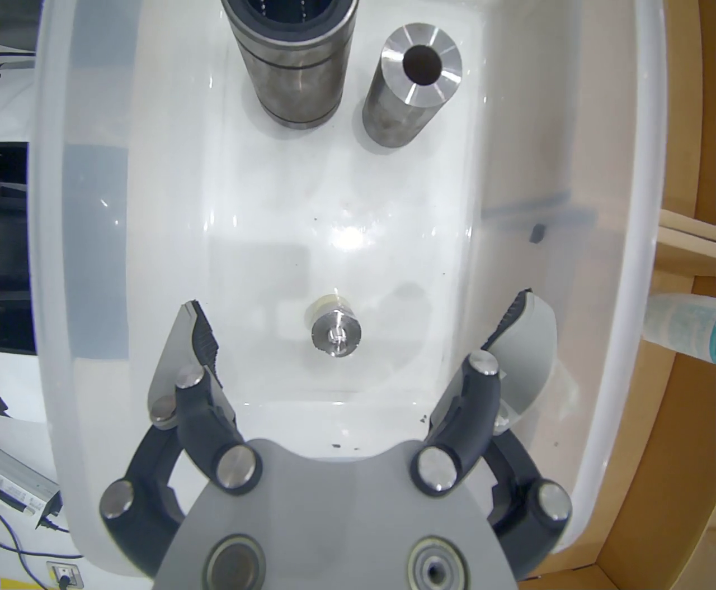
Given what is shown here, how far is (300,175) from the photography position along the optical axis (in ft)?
0.540

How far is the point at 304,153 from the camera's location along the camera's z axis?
0.535 feet

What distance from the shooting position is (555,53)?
114 mm

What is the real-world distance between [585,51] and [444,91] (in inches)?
2.37

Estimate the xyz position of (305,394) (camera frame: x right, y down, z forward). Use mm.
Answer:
(-31, 77, 185)

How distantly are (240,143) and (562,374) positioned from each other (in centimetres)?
20.6

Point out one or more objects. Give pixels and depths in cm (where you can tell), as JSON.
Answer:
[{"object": "pin", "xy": [335, 333], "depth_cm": 13.0}, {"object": "bottle", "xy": [678, 331]}, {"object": "tray", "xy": [616, 279], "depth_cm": 9.1}, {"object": "dark cylinder", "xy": [297, 60], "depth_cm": 10.0}, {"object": "sleeve", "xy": [410, 89], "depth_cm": 11.6}]

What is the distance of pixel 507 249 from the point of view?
148 mm

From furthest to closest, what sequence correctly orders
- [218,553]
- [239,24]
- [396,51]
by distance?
1. [396,51]
2. [239,24]
3. [218,553]

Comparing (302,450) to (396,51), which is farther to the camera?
(302,450)

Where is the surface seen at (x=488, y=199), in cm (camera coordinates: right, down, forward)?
(8.7, -5.3, 16.6)

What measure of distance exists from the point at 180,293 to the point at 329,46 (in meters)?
0.153

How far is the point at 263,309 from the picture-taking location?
6.83 inches

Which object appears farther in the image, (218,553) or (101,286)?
(101,286)

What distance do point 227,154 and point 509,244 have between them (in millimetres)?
172

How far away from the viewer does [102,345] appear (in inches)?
6.47

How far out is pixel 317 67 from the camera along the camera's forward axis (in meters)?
0.107

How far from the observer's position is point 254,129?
0.158 metres
